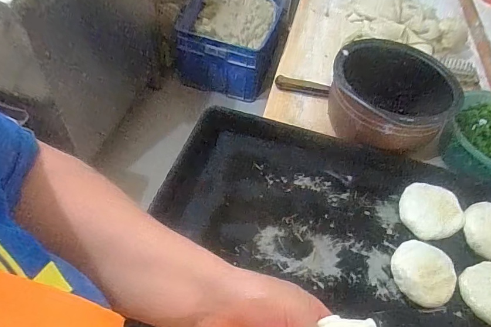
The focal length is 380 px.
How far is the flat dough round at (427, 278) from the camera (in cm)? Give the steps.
Endpoints: (423, 242), (423, 307)
Real size ≈ 9.5 cm
Size in the image = 307 - 242 = 65 px
Depth = focal length × real size / size in the image = 380 × 9.5 / 65 = 55.5 cm
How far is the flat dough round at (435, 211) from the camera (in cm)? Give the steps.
Endpoints: (398, 211), (463, 211)
Real size ≈ 10.4 cm
Size in the image = 463 - 398 = 65 px
Depth = focal length × real size / size in the image = 380 × 10.4 / 65 = 60.8 cm
